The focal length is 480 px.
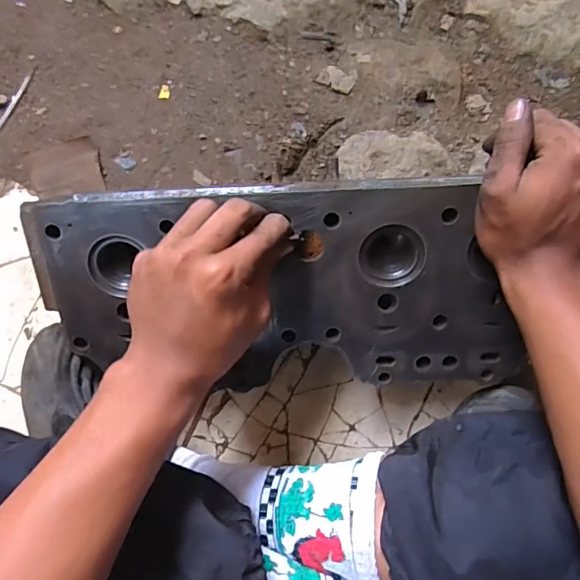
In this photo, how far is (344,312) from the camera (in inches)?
15.35

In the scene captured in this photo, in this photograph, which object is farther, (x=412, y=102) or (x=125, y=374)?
(x=412, y=102)

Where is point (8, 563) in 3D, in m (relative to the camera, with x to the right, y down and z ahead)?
(-0.141, 0.137, 0.243)

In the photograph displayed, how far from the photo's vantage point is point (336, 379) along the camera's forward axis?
0.503m

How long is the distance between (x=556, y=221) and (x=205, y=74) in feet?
1.344

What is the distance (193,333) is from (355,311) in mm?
145

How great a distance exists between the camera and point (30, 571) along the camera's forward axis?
0.243 metres

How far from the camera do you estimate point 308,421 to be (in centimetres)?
49.5

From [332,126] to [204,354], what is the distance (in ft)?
1.088

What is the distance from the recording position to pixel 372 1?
55.7 centimetres

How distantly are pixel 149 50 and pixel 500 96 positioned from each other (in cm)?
40.6

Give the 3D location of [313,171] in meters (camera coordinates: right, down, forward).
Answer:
(0.026, -0.130, 0.530)

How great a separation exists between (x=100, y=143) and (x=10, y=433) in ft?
1.068

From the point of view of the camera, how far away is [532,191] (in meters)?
0.308

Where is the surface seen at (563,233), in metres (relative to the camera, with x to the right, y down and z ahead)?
(0.178, -0.036, 0.315)

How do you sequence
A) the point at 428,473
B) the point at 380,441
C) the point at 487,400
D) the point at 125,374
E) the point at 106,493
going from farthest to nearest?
the point at 380,441 > the point at 487,400 > the point at 428,473 > the point at 125,374 > the point at 106,493

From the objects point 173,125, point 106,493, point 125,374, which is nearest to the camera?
point 106,493

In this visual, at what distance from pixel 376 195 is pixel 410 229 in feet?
0.124

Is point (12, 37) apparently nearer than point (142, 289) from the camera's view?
No

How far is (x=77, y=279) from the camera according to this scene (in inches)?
15.12

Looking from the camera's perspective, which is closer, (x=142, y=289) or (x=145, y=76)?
(x=142, y=289)

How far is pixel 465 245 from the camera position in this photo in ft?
1.199

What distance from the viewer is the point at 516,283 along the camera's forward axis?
1.083 ft
